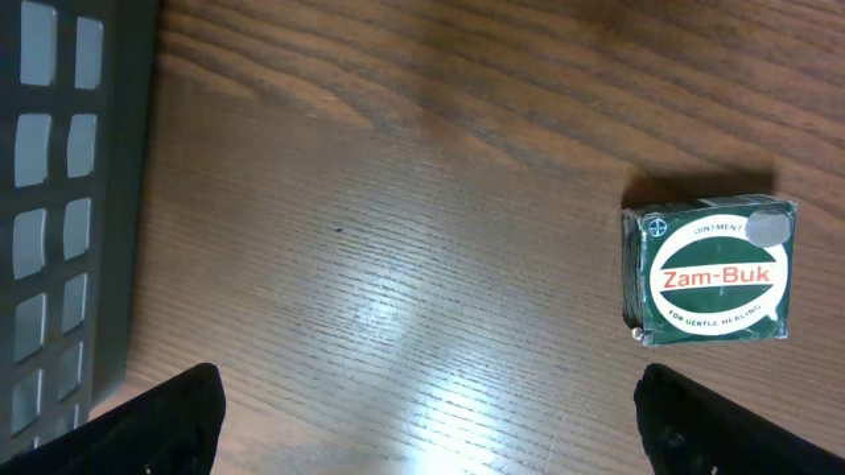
Robot, how far are your fingertips from the teal pack?
Answer:
approximately 154 mm
